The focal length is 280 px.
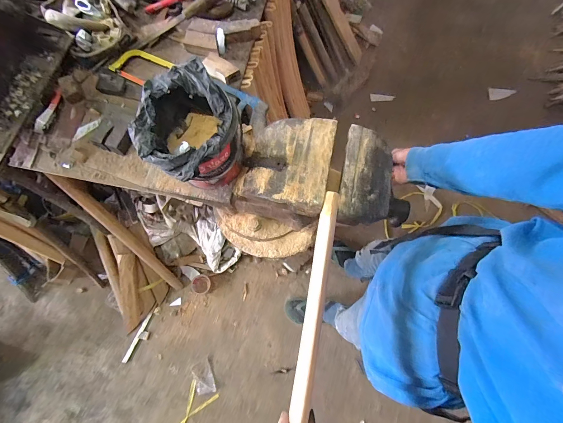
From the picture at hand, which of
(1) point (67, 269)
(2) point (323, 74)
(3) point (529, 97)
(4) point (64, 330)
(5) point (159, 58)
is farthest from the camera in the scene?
(3) point (529, 97)

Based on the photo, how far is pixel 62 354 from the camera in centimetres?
123.6

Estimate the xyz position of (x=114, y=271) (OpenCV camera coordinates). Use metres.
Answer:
(-0.689, 0.247, 1.157)

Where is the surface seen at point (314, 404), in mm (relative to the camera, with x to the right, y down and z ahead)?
(153, 899, 1305)

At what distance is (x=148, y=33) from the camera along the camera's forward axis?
0.746m

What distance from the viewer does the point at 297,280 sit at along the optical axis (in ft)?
4.205

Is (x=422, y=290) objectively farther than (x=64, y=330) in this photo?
No

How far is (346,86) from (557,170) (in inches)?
54.19

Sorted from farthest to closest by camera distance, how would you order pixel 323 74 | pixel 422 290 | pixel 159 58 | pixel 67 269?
pixel 323 74 > pixel 67 269 > pixel 159 58 > pixel 422 290

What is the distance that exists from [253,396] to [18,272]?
3.769 feet

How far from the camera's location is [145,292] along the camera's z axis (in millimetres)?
1188

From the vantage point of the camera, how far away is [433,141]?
171.4 centimetres

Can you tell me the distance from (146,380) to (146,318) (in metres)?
0.244

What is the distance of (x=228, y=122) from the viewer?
1.253 feet

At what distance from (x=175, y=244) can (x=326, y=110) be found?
1.086 metres

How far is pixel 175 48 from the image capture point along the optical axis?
0.749 metres

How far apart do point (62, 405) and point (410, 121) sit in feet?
7.299

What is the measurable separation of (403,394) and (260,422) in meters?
0.983

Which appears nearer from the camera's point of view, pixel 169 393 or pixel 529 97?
pixel 169 393

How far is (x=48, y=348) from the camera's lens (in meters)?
1.240

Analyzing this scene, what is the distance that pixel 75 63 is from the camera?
2.342ft

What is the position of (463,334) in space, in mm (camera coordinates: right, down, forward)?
(207, 141, 319)

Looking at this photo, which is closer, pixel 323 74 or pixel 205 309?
pixel 205 309
